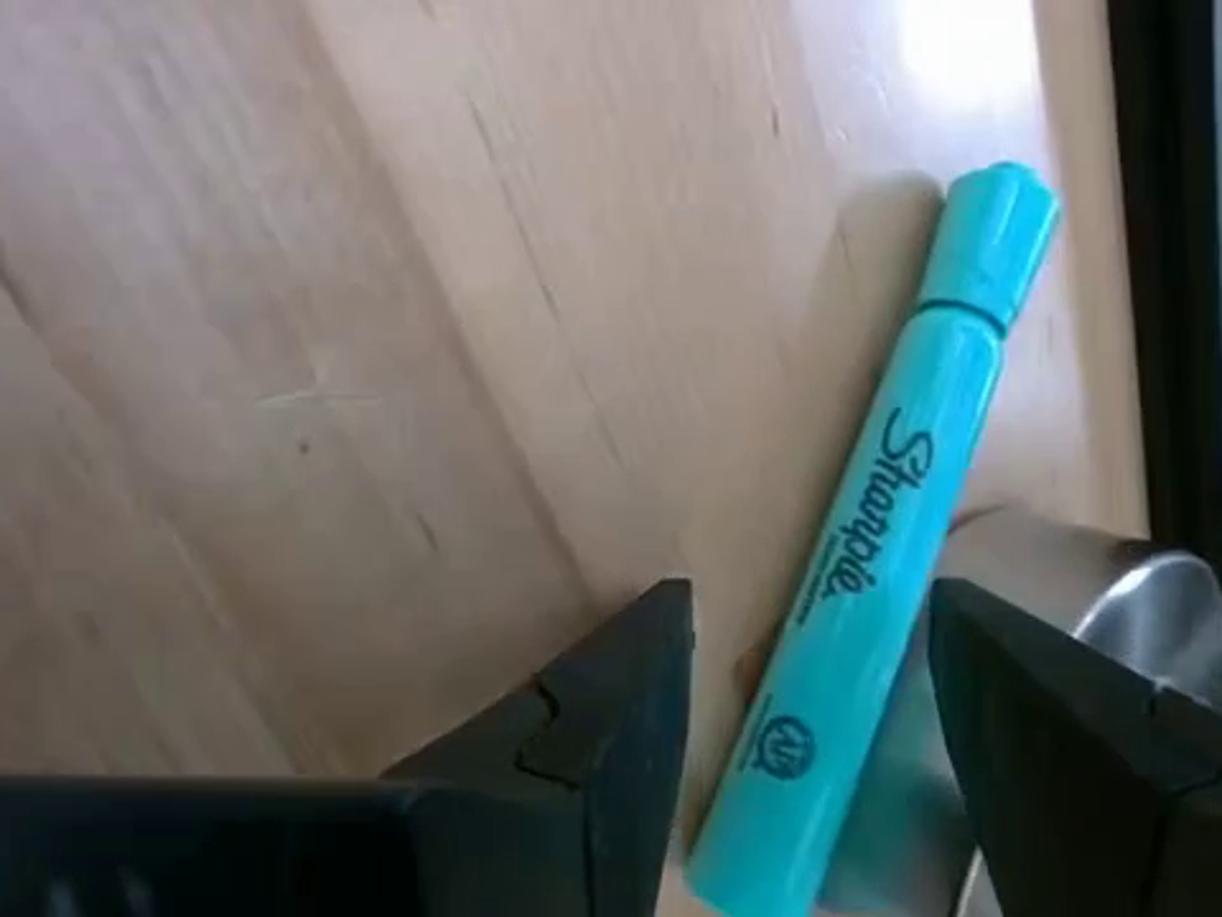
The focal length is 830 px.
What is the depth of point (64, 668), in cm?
6.6
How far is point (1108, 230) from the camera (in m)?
0.184
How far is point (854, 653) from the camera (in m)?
0.115
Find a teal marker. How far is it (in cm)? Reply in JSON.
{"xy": [757, 867], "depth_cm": 10.9}
